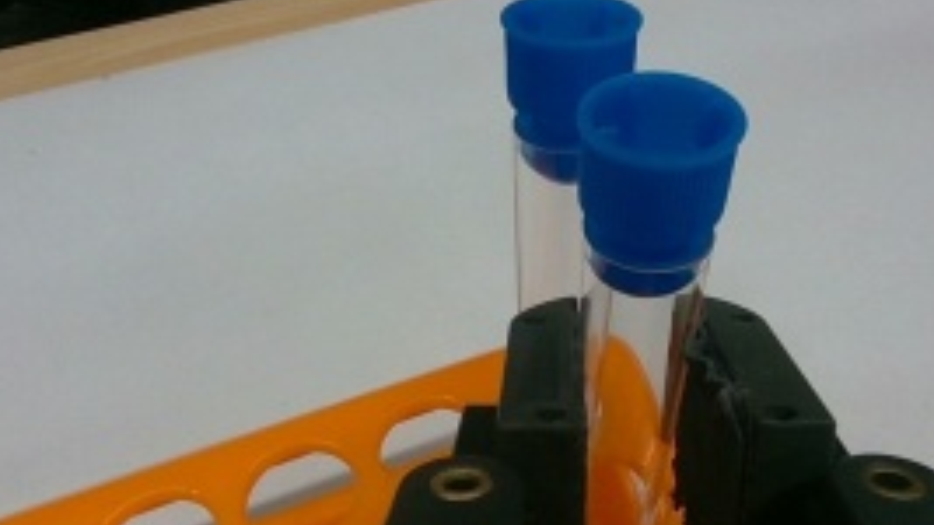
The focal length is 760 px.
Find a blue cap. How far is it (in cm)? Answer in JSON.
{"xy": [659, 120], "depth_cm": 6.7}
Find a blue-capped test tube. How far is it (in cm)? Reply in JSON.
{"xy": [571, 29], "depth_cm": 7.8}
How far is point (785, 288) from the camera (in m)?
0.224
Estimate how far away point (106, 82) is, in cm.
31.3
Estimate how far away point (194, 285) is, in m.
0.230
